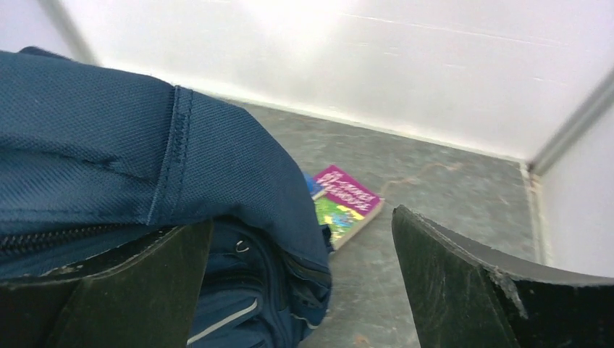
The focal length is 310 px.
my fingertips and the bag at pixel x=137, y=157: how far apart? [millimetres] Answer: 74
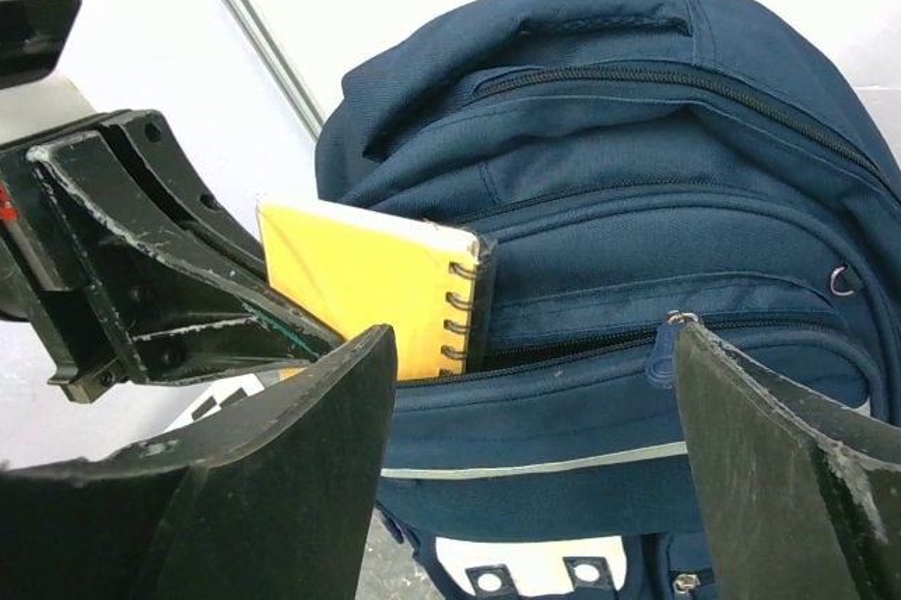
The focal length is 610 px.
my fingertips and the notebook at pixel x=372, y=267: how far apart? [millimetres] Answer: 93
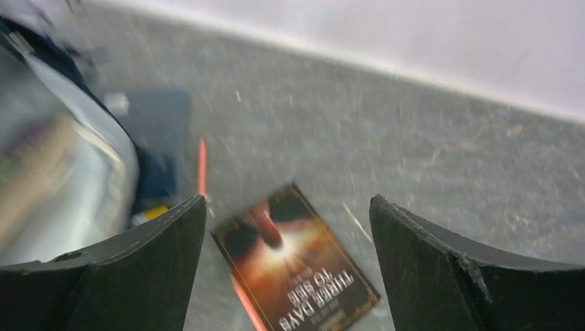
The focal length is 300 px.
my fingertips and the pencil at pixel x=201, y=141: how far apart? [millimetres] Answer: 392
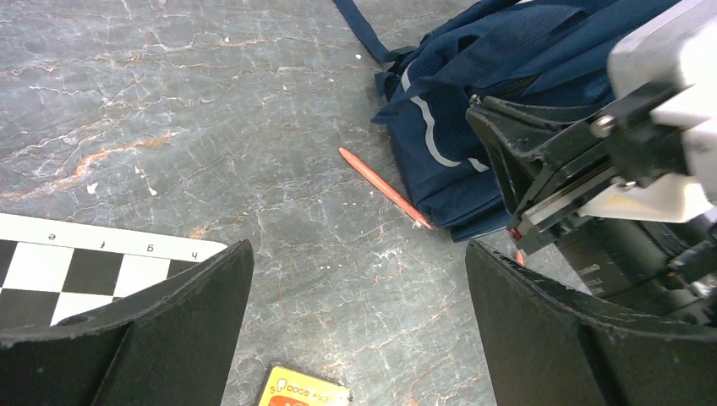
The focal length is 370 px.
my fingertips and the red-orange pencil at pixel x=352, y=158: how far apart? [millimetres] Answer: 282
